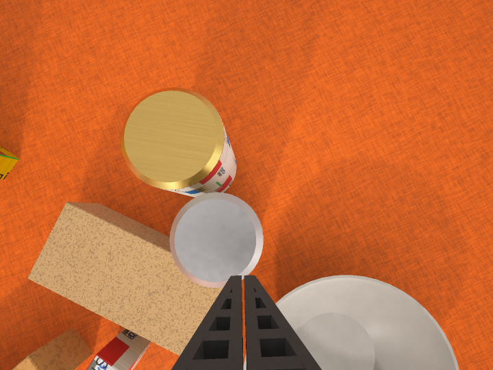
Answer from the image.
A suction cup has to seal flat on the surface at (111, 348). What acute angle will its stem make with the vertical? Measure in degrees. 90 deg
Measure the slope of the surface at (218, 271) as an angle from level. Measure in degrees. 0 deg
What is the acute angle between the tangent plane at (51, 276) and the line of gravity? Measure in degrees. 90 deg
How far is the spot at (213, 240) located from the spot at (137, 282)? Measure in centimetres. 12 cm
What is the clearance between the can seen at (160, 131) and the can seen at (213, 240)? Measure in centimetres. 1 cm
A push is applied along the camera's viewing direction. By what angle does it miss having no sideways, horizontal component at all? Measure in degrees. 6 deg
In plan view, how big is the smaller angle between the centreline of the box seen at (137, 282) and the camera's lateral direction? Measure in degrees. 25 deg
